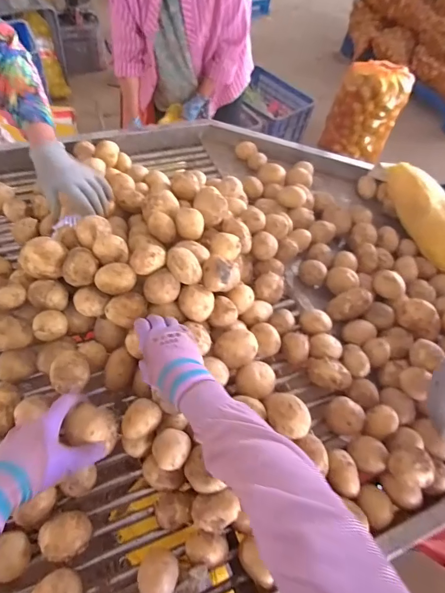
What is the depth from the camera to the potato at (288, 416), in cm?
55.9
